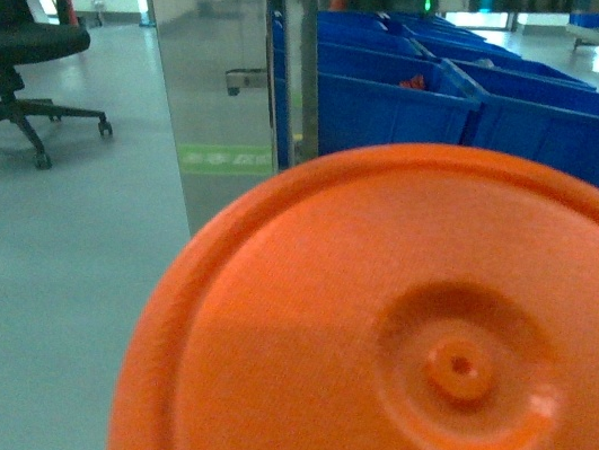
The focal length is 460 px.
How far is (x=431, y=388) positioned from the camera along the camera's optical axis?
0.078m

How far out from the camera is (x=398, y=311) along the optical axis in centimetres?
8.3

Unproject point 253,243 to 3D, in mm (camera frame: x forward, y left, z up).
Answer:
(94, 9, -4)

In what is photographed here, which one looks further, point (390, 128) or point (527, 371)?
point (390, 128)

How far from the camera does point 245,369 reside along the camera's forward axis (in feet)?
0.265

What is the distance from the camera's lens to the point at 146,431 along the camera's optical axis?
0.256ft

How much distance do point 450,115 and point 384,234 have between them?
2.575 feet

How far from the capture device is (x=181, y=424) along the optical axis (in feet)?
0.255

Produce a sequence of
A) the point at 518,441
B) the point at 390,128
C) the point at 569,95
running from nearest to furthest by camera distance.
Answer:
the point at 518,441 < the point at 390,128 < the point at 569,95

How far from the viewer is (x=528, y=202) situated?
0.096 m

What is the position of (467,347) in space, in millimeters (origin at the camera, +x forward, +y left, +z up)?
(82, -31, -23)

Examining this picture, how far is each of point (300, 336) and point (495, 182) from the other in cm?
5.6

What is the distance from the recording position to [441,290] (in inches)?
3.34

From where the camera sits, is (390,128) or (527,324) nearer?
(527,324)

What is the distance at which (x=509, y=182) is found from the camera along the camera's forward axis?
9.9 cm

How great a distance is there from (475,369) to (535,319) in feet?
0.049

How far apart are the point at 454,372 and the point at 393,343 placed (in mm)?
12

